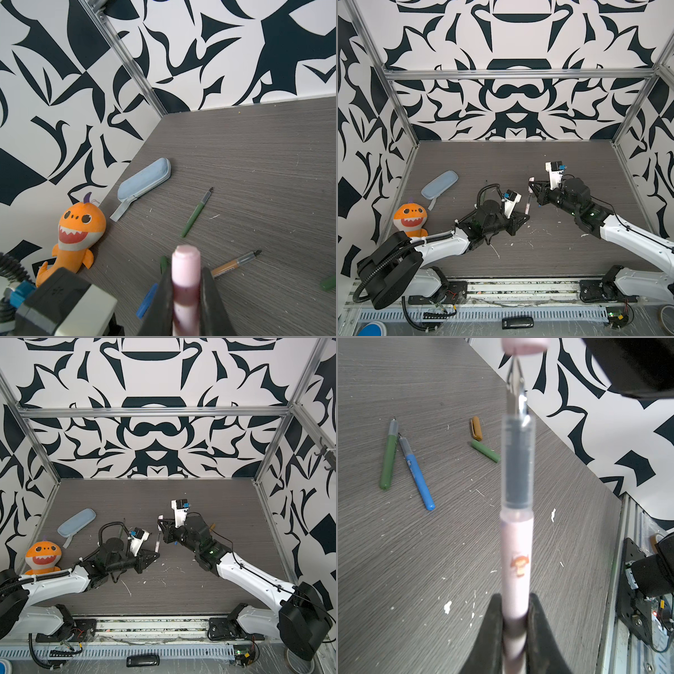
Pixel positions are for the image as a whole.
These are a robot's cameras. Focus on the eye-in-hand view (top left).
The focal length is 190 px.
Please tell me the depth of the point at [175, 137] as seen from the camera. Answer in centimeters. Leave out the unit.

65.2

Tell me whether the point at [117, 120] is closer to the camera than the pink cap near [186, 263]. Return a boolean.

false

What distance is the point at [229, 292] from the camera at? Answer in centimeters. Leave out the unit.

28.3

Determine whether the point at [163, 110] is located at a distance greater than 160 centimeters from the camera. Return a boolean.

false

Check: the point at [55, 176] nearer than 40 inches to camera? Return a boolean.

true

